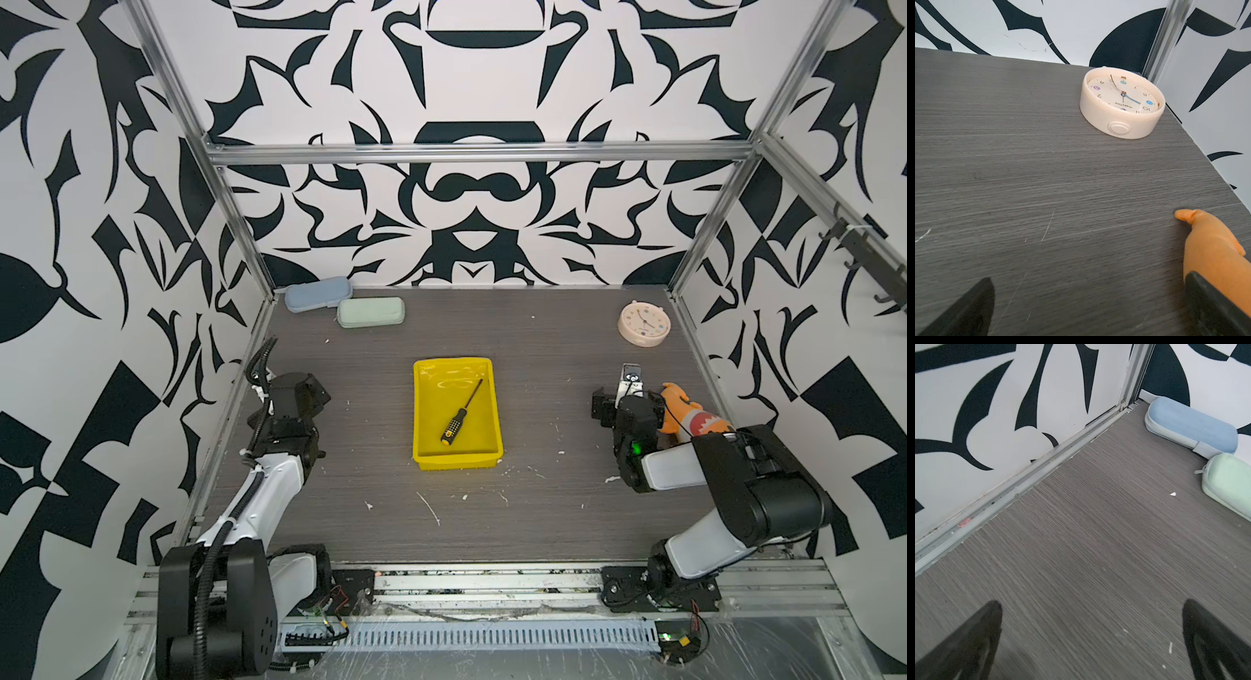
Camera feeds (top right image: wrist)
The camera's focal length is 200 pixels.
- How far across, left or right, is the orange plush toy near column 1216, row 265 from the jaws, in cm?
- right by 8.0 cm
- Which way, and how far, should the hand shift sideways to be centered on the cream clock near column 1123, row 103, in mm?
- right by 34 mm
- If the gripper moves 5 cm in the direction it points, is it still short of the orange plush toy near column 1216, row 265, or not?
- no
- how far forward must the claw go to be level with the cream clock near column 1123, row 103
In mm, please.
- 217 mm
